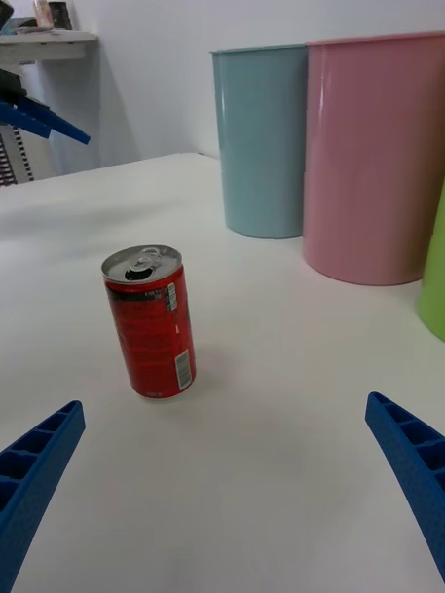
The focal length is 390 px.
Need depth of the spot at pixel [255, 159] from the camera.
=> Its depth is about 18.5 in.
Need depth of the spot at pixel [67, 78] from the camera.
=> Its depth is about 70.4 in.
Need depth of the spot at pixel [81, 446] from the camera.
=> Its depth is about 9.8 in.
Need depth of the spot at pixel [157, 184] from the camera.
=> Its depth is about 30.7 in.
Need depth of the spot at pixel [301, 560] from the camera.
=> Its depth is about 7.3 in.
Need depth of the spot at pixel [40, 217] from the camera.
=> Its depth is about 25.4 in.
